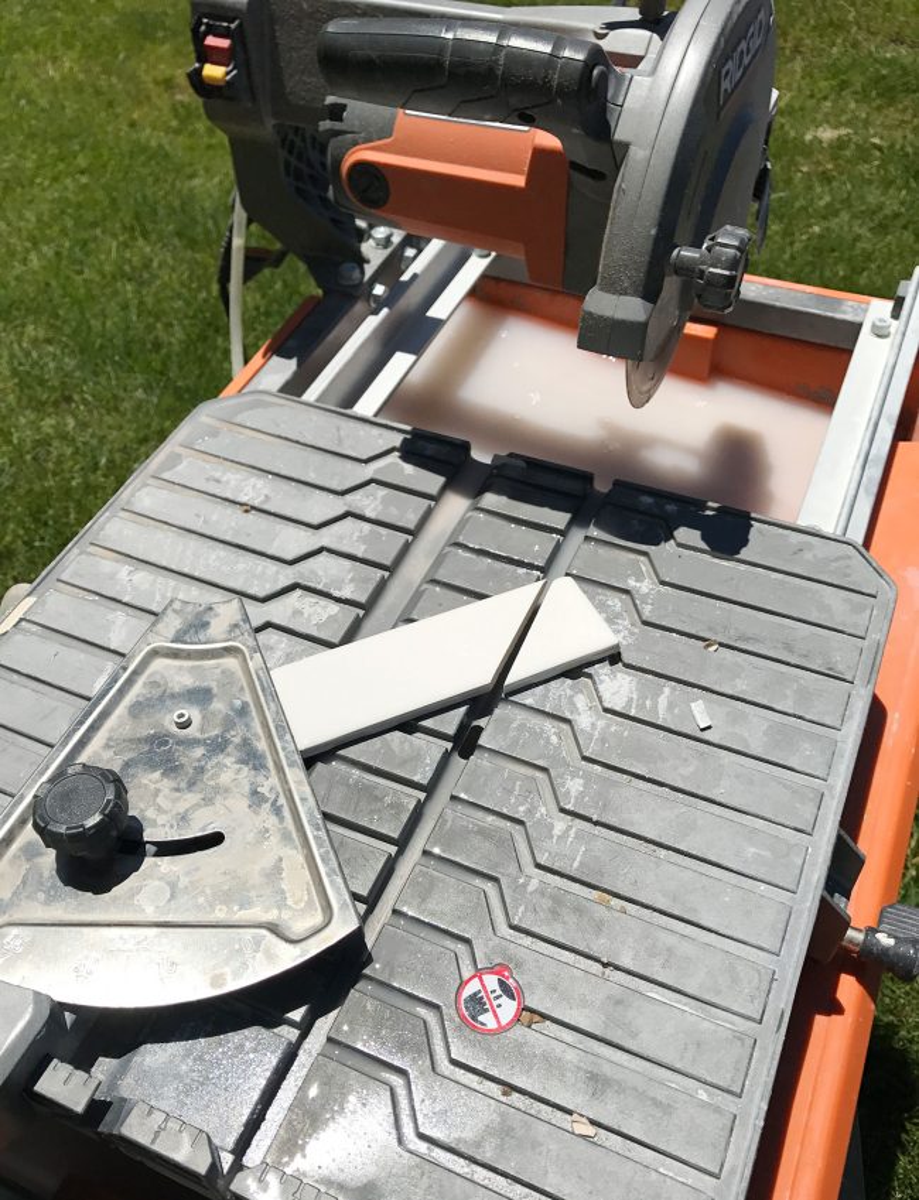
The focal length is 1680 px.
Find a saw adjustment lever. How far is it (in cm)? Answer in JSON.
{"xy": [716, 267], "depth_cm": 86.9}
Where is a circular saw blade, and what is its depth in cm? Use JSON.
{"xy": [659, 342], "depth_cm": 92.8}
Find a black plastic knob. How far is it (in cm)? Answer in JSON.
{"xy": [81, 812], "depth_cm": 75.6}
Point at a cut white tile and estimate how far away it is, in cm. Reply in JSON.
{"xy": [436, 665], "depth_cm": 86.2}
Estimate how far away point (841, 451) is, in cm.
100.8
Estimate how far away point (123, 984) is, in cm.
74.1
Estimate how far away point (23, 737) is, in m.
0.852
